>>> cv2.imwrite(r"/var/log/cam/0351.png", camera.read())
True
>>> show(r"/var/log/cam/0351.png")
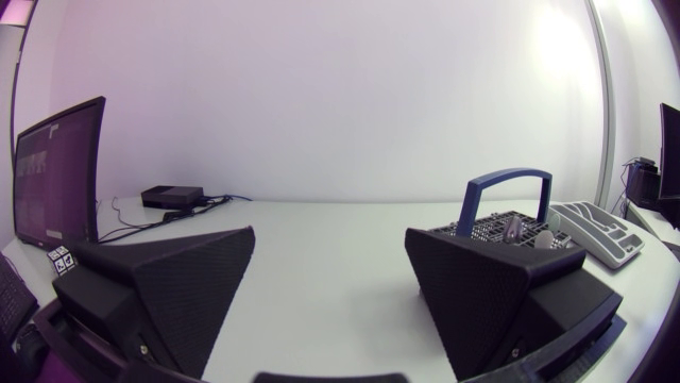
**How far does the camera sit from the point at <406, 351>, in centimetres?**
It's about 22.9 centimeters away.

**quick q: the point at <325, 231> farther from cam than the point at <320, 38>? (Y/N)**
N

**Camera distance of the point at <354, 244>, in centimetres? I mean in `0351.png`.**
Close to 52.1 centimeters.

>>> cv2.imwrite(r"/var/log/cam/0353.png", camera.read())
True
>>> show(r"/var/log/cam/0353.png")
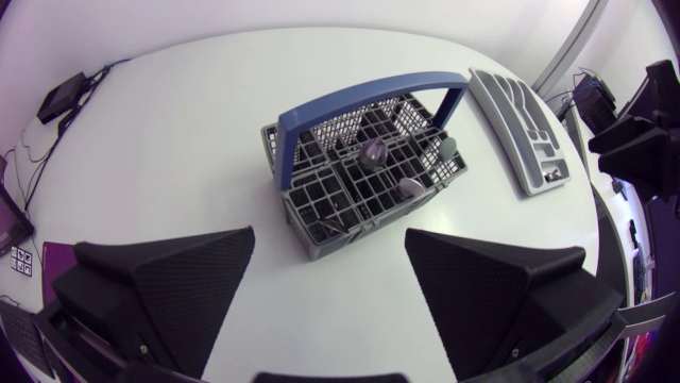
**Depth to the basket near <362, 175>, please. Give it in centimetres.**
Roughly 24.8 centimeters from the viewpoint.

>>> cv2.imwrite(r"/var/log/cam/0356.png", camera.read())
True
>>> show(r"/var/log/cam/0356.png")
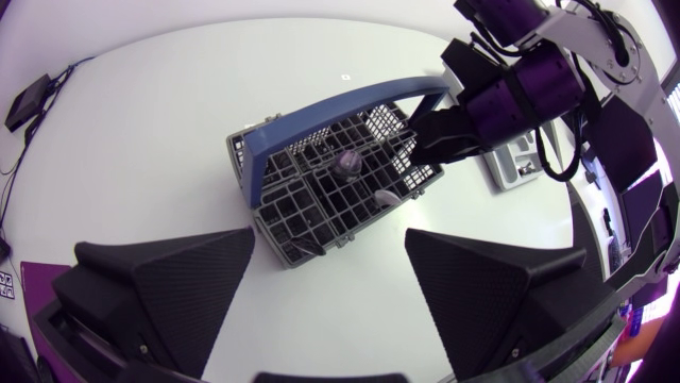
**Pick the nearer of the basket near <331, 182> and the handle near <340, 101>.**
That would be the handle.

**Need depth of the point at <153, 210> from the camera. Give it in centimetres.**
Looks like 28.6 centimeters.

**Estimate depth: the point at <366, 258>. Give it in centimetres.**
Somewhere near 33.1 centimeters.

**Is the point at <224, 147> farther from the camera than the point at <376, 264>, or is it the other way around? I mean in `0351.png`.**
That's the point at <224, 147>.

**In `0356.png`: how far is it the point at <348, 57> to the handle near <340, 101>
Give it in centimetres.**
It's about 43.3 centimeters.

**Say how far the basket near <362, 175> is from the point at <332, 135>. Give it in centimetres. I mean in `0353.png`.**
Just about 6.5 centimeters.

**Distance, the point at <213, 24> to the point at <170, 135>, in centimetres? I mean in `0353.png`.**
Close to 37.5 centimeters.

